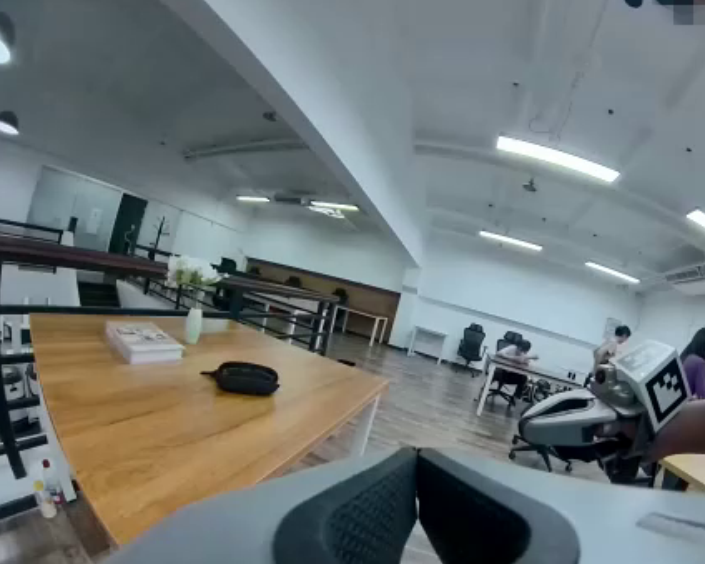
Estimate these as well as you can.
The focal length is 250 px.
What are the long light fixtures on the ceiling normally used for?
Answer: They are normally used to illuminate the room.
How much farther off is the spot at pixel [556, 232] than the spot at pixel [423, 128] (feet)?
Answer: approximately 2.5 feet
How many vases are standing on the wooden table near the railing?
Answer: One vase.
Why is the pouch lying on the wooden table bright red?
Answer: The pouch is black, not red.
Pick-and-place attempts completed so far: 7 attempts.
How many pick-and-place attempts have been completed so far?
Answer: So far, 7 attempts have been completed.
how far apart the case at [243, 378] and the spot at pixel [494, 358]
I need it in feet.
Answer: approximately 10.9 feet
